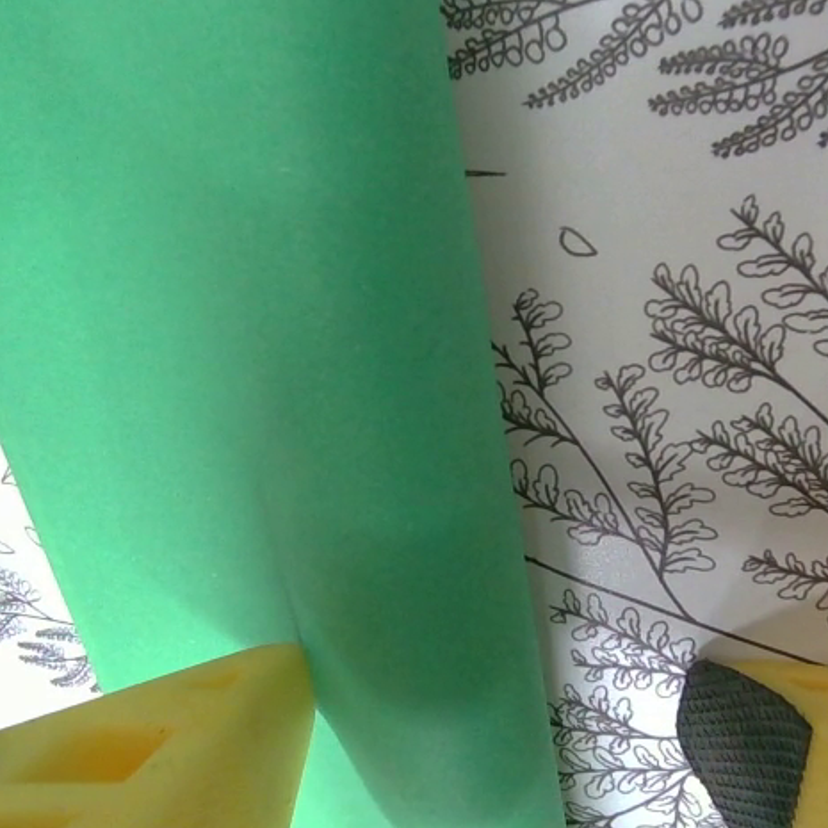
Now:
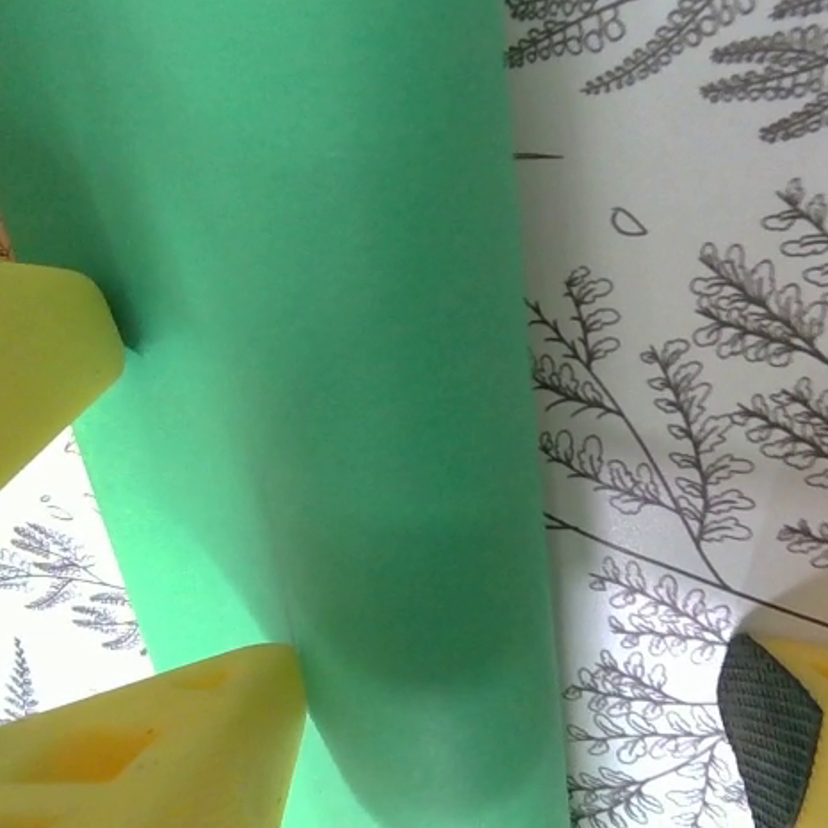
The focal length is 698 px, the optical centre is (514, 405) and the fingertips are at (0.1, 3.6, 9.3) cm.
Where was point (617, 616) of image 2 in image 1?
[579, 650]
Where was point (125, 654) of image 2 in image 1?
[75, 690]
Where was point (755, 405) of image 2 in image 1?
[716, 432]
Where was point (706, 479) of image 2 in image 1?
[666, 509]
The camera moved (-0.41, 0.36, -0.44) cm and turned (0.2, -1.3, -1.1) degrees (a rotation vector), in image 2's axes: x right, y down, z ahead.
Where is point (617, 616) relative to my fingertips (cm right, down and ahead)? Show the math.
Match in image 1: (579, 650)
Lens distortion: small
With the camera's turn undone = (579, 650) rotated by (-0.2, 1.3, 1.1) degrees = (590, 655)
Disparity in y = 655 - 616 = 39 px
Pixels from centre = 655 - 405 = 250 px
Depth = (focal length * move down - pixels from centre * move ahead) / disparity = (698 * 0.36 - 250 * (-0.44)) / 39 = (251.28 - (-110)) / 39 = 361.28 / 39 = 9.3 cm
Right of the camera = (x - centre x) * depth / focal length = (617 - 514) * 9.3 / 698 = 1.4 cm
Down from the camera = (y - centre y) * depth / focal length = (616 - 405) * 9.3 / 698 = 2.8 cm
Offset = (right, down, depth) - fingertips = (1.4, 2.8, 9.3) - (0.1, 3.6, 9.3) = (1.3, -0.8, 0.0) cm
Would the fingertips close on that exact spot? yes
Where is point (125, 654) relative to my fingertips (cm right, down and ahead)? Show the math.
Match in image 1: (75, 690)
Lens distortion: small
With the camera's turn undone = (75, 690) rotated by (-0.2, 1.3, 1.1) degrees = (91, 681)
Disparity in x = 91 - 125 = -34 px
Pixels from centre = 91 - 514 = -423 px
Depth = (focal length * move right - pixels from centre * move ahead) / disparity = (698 * (-0.41) - (-423) * (-0.44)) / (-34) = (-286.18 - 186.12) / (-34) = -472.3 / (-34) = 13.9 cm
Right of the camera: about -7.9 cm
Down from the camera: about 5.0 cm
Offset = (right, down, depth) - fingertips = (-7.9, 5.0, 13.9) - (0.1, 3.6, 9.3) = (-8.0, 1.4, 4.6) cm
Would the fingertips close on that exact spot? no
